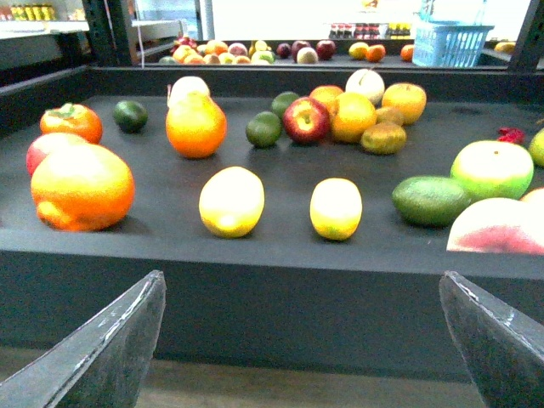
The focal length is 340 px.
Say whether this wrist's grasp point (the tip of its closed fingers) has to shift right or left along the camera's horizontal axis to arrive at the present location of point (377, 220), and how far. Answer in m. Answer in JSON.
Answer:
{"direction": "right", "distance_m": 0.113}

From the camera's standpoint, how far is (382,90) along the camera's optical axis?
759 millimetres

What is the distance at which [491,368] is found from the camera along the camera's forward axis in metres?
0.079

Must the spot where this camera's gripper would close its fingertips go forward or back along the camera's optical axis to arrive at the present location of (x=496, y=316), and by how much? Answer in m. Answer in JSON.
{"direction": "back", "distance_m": 0.024}

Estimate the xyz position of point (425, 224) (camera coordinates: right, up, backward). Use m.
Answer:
(0.169, -0.018, -0.373)

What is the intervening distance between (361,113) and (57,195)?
1.556 ft

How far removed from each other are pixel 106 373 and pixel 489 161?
0.438m

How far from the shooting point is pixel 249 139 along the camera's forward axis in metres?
0.601

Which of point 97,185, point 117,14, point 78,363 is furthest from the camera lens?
point 117,14

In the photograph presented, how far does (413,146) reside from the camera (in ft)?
1.974

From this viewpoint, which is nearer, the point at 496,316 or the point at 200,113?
the point at 496,316

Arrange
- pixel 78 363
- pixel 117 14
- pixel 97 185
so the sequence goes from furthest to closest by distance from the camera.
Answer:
pixel 117 14
pixel 97 185
pixel 78 363

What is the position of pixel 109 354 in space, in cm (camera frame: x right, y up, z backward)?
(-3.4, -3.1, -7.1)

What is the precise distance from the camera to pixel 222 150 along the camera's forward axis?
0.590m

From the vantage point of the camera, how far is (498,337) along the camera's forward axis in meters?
0.076

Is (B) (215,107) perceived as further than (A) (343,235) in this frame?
Yes

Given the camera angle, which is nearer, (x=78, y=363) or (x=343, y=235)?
(x=78, y=363)

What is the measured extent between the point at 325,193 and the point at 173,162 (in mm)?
294

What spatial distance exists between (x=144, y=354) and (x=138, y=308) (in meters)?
0.014

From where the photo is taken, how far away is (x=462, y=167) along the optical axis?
1.333 ft

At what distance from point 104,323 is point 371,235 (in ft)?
1.053

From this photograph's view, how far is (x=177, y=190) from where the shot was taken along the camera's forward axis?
1.508ft

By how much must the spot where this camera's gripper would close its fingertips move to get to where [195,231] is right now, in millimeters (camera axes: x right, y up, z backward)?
(-92, -3, -269)

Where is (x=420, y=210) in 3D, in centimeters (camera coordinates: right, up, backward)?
(15.9, -0.2, -36.3)

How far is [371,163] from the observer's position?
1.770 ft

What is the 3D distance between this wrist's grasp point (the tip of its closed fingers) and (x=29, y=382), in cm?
6.6

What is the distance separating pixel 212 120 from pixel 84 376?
20.17 inches
